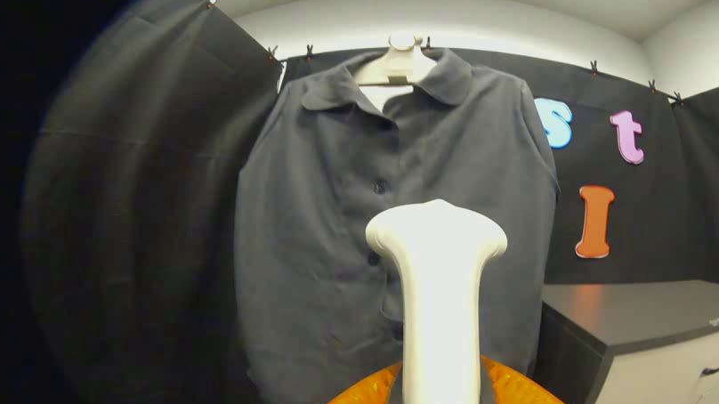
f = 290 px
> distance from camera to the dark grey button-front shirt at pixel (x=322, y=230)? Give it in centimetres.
37.7 centimetres
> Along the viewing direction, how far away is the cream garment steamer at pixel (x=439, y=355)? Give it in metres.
0.100 metres
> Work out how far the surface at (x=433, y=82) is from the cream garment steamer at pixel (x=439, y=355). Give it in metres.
0.384 metres
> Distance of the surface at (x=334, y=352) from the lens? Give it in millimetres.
325 millimetres
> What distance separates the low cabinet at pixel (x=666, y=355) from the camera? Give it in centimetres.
13.2 centimetres
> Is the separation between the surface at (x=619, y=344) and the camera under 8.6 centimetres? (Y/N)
N
